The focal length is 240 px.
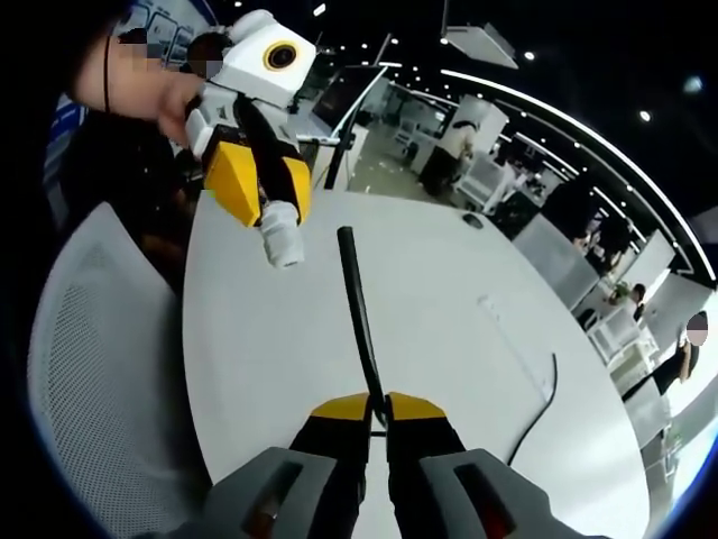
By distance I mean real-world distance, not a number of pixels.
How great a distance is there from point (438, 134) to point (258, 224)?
559.7 cm

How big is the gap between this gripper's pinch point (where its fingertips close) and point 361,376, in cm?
18.4

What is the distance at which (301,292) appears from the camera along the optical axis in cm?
35.8

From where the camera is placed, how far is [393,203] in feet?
2.396

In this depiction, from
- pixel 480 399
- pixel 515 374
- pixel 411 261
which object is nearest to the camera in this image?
pixel 480 399

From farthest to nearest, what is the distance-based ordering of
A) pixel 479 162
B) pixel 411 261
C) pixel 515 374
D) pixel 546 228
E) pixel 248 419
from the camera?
pixel 479 162
pixel 546 228
pixel 411 261
pixel 515 374
pixel 248 419

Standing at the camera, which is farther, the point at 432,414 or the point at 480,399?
the point at 480,399

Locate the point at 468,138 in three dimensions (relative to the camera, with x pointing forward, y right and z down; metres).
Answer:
(2.834, 1.442, -2.069)

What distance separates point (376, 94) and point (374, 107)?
31.1 centimetres

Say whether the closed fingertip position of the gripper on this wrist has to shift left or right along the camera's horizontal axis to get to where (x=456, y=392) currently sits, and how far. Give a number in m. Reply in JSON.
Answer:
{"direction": "right", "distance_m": 0.130}

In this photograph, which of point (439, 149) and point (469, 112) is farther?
point (469, 112)

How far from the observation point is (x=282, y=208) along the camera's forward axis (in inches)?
4.19

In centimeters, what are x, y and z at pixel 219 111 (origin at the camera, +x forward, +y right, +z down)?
(9.8, -9.4, -10.5)

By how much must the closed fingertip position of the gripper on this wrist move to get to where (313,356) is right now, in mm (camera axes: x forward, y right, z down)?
(167, -77, 38)

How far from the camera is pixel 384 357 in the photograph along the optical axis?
0.330 metres

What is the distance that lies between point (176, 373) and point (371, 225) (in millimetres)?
516

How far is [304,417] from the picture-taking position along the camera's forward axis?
0.232 meters

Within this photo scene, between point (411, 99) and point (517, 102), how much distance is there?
2560mm

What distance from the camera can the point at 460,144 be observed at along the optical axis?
2.899m

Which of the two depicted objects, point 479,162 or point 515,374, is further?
point 479,162

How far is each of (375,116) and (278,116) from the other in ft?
18.368

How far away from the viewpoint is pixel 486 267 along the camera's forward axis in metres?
0.668

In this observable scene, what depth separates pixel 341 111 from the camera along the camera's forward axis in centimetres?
50.8

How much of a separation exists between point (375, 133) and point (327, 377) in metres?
5.448

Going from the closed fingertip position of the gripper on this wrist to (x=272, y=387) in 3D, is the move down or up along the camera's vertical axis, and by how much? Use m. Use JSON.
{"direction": "down", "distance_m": 0.065}

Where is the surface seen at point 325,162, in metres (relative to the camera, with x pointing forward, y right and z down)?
(1.805, -0.372, -0.986)

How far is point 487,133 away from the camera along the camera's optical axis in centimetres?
436.4
